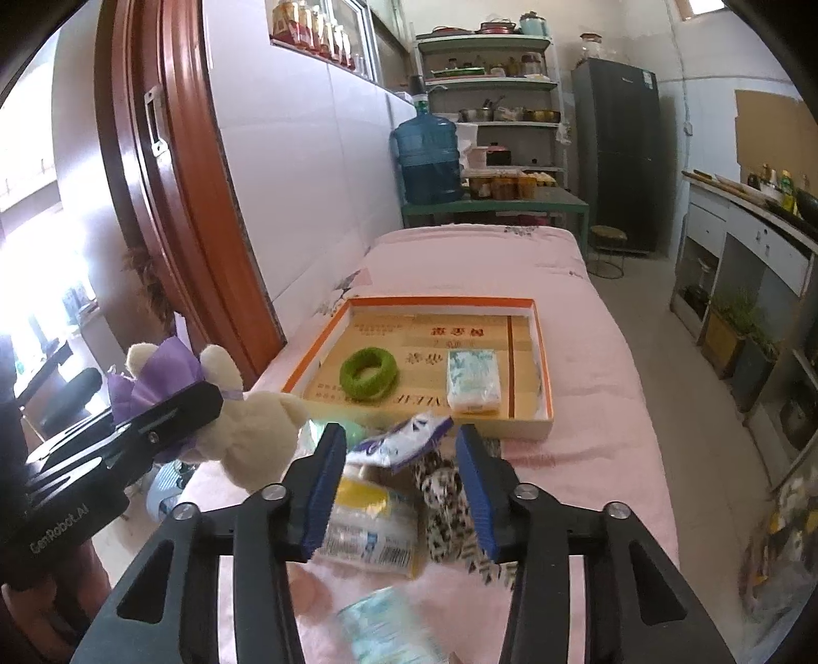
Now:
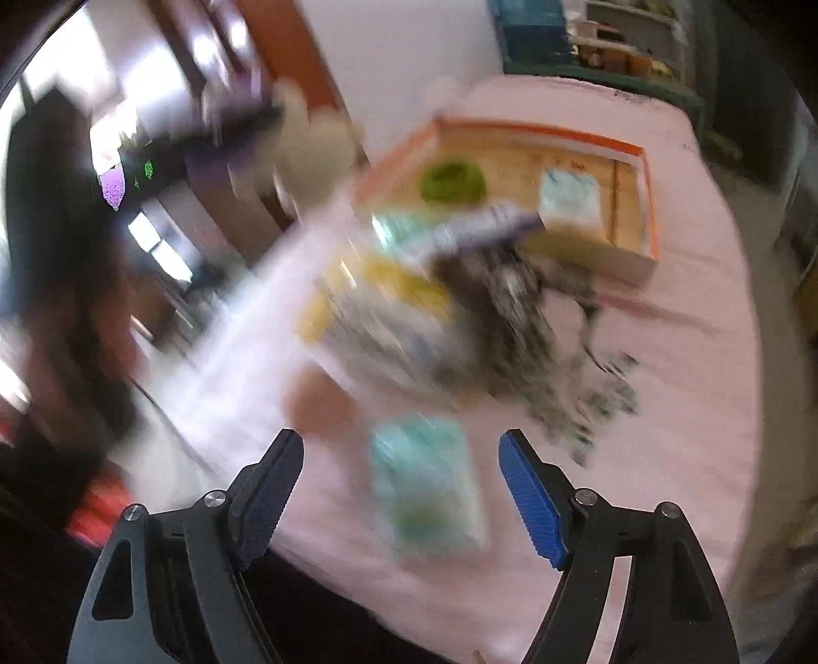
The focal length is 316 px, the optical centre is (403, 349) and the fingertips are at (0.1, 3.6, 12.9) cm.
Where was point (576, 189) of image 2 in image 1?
[477, 367]
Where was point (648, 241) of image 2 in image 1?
[544, 400]
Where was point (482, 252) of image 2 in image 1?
[409, 461]
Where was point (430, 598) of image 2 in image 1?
out of view
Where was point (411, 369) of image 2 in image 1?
[367, 557]
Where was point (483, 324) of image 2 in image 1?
[416, 509]
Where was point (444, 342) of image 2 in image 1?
[389, 535]
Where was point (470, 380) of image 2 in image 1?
[415, 552]
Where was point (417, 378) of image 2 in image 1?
[373, 562]
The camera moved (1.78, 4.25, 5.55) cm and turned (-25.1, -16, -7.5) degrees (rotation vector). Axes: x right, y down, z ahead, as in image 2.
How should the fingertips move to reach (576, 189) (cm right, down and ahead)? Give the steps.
Match in image 1: (477, 367)
Lens distortion: too large to triangulate
Depth by eye ~ 22.4 cm
Right of the camera ~ 15.4 cm
Down from the camera ~ -14.3 cm
Offset = (right, down, depth) - fingertips = (15.4, -14.3, 22.4) - (0.1, 3.6, 12.9) = (15.3, -17.9, 9.5) cm
Between the fingers? no
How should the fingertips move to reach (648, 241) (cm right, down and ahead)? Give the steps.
Match in image 1: (544, 400)
Lens distortion: too large to triangulate
Depth by eye ~ 19.6 cm
Right of the camera ~ 20.8 cm
Down from the camera ~ -9.2 cm
Offset = (right, down, depth) - fingertips = (20.8, -9.2, 19.6) - (0.1, 3.6, 12.9) = (20.7, -12.8, 6.7) cm
Between the fingers? no
